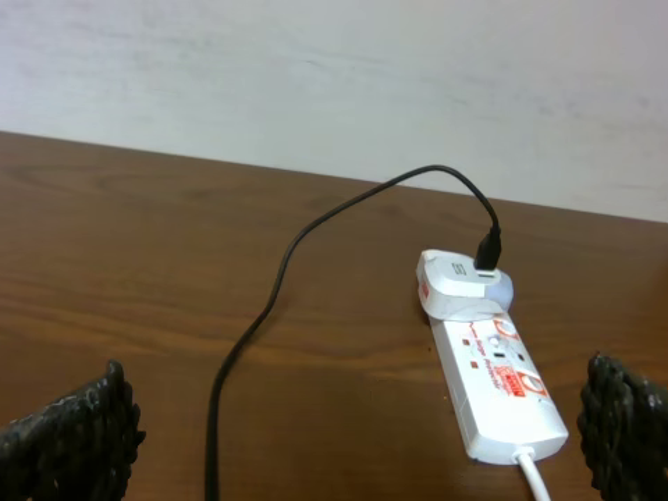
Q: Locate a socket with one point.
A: (494, 369)
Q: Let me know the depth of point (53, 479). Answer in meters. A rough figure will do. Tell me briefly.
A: Around 0.07 m.
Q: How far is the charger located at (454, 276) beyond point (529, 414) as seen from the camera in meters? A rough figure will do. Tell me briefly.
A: About 0.06 m further away.
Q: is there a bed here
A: no
